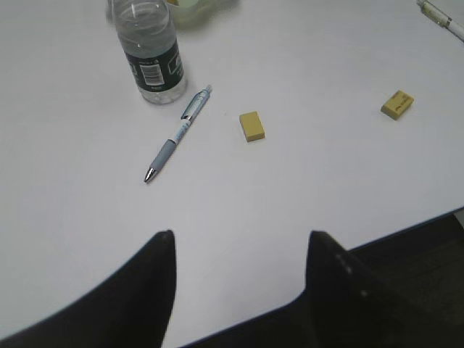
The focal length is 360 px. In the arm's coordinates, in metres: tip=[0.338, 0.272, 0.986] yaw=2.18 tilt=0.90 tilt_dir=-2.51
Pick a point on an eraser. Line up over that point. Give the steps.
Eraser: pixel (400, 101)
Going straight down, the gripper lands at: (239, 327)
Offset right in the picture ~ 0.183 m
Offset up in the picture ~ 0.237 m
Picture right, in the arm's axes = (cos(yaw), sin(yaw)) = (cos(2.18), sin(2.18)) = (-0.572, 0.820)
Picture up, in the arm's axes = (-sin(yaw), cos(yaw)) = (-0.820, -0.572)
Move = offset right * picture right + offset up * picture up = 0.183 * (-0.572, 0.820) + 0.237 * (-0.820, -0.572) = (-0.299, 0.014) m
Goal = tip + move = (0.338, 0.272) + (-0.299, 0.014) = (0.039, 0.286) m
Distance to move = sqrt((-0.299)**2 + 0.014**2) = 0.299 m
Lined up before the move (within 0.02 m)? 0.299 >= 0.02, so no
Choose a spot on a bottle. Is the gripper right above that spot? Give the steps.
Bottle: pixel (142, 22)
Going straight down, the gripper lands at: (239, 327)
Offset right in the picture ~ -0.096 m
Offset up in the picture ~ 0.261 m
Picture right, in the arm's axes = (cos(yaw), sin(yaw)) = (cos(2.18), sin(2.18)) = (-0.572, 0.820)
Picture up, in the arm's axes = (-sin(yaw), cos(yaw)) = (-0.820, -0.572)
Move = offset right * picture right + offset up * picture up = -0.096 * (-0.572, 0.820) + 0.261 * (-0.820, -0.572) = (-0.159, -0.228) m
Goal = tip + move = (0.338, 0.272) + (-0.159, -0.228) = (0.179, 0.044) m
Distance to move = sqrt((-0.159)**2 + (-0.228)**2) = 0.278 m
Lined up (within 0.02 m)? 0.278 >= 0.02, so no
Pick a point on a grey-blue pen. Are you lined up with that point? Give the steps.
Grey-blue pen: pixel (201, 97)
Going straight down, the gripper lands at: (239, 327)
Offset right in the picture ~ -0.048 m
Offset up in the picture ~ 0.255 m
Picture right, in the arm's axes = (cos(yaw), sin(yaw)) = (cos(2.18), sin(2.18)) = (-0.572, 0.820)
Picture up, in the arm's axes = (-sin(yaw), cos(yaw)) = (-0.820, -0.572)
Move = offset right * picture right + offset up * picture up = -0.048 * (-0.572, 0.820) + 0.255 * (-0.820, -0.572) = (-0.182, -0.185) m
Goal = tip + move = (0.338, 0.272) + (-0.182, -0.185) = (0.156, 0.087) m
Distance to move = sqrt((-0.182)**2 + (-0.185)**2) = 0.260 m
Lined up (within 0.02 m)? 0.260 >= 0.02, so no
